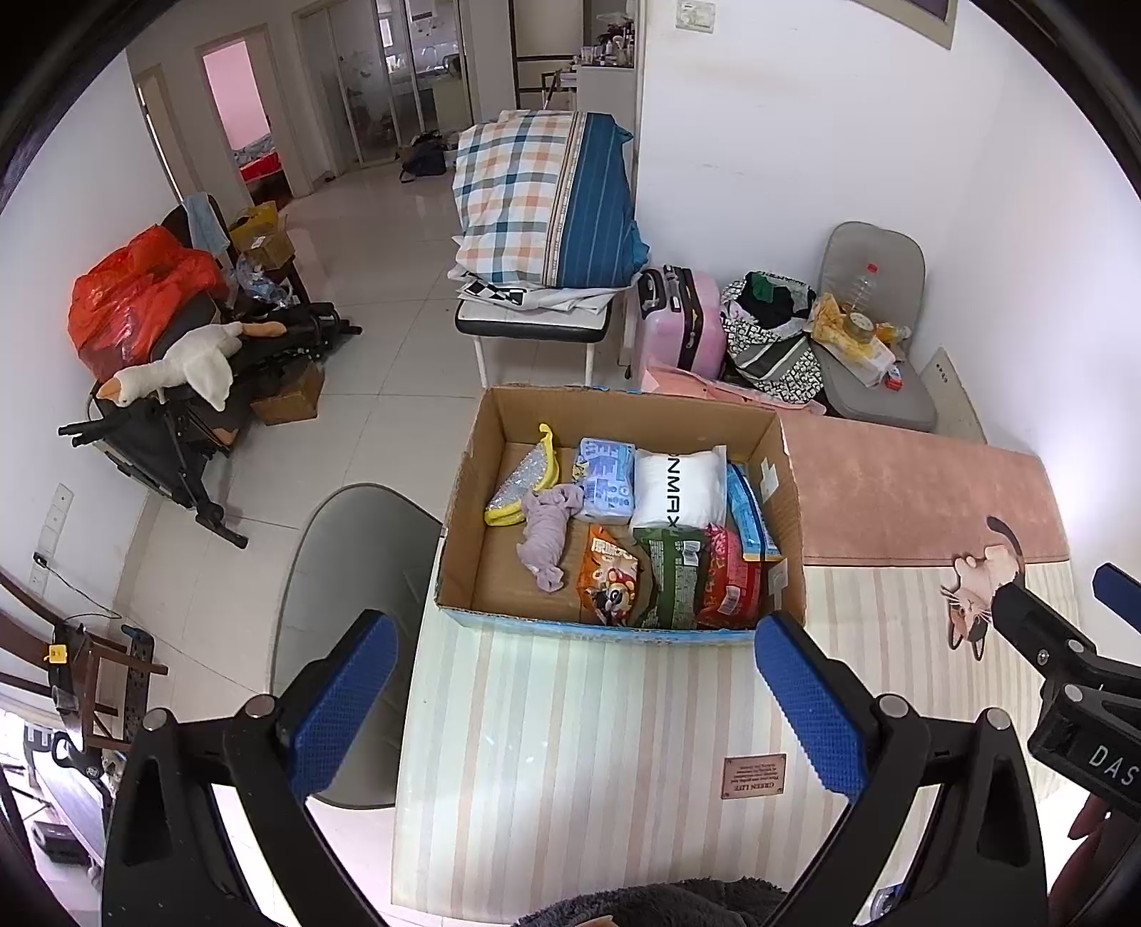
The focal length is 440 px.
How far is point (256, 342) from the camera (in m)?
1.26
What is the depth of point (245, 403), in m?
1.39
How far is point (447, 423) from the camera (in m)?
1.47
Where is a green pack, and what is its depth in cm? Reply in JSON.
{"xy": [679, 561], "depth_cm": 41.8}
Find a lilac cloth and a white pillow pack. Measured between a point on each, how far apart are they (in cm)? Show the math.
Lilac cloth: at (548, 510), depth ≈ 45.9 cm
White pillow pack: at (679, 490), depth ≈ 45.6 cm
Offset across the image ≈ 14.0 cm
Depth offset = 45.9 - 45.6 = 0.3 cm
Straight-line distance = √(offset across the image² + depth offset²) = √(14.0² + 0.3²) = 14.0 cm
